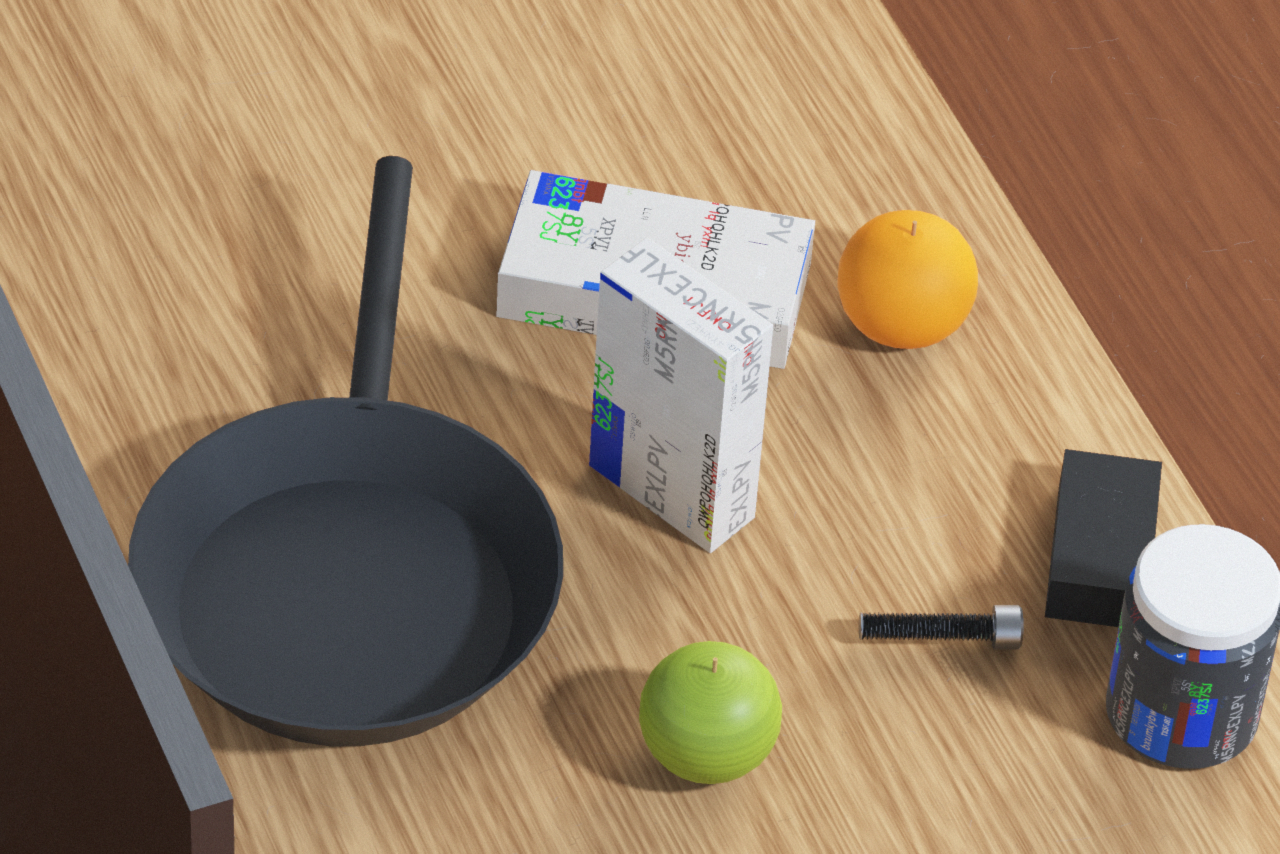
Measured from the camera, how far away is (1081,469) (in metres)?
2.87

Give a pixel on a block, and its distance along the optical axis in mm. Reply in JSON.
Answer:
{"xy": [1099, 533], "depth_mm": 2838}

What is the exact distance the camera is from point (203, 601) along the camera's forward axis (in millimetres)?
2813

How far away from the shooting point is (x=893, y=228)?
2931mm

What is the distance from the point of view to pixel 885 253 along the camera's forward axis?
9.583ft

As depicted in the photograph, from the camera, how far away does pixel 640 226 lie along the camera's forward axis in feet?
9.75

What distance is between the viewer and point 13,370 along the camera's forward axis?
93.92 inches

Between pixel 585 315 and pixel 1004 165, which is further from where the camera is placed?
pixel 1004 165

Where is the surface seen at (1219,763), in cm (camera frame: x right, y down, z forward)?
(31.7, 18.4, 276.6)

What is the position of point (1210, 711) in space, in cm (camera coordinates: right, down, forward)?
(30.8, 15.3, 272.7)

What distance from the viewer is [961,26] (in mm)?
4259

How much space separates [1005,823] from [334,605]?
39.3 cm

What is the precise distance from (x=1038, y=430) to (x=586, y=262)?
0.921 feet

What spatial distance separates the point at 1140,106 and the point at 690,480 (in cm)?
146.0

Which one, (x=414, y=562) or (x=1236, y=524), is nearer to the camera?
(x=414, y=562)

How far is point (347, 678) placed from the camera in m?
2.78

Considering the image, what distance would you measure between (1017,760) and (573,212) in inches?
17.57

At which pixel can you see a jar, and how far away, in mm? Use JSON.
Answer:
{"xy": [1194, 647], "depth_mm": 2692}

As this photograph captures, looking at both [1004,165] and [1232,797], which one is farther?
[1004,165]
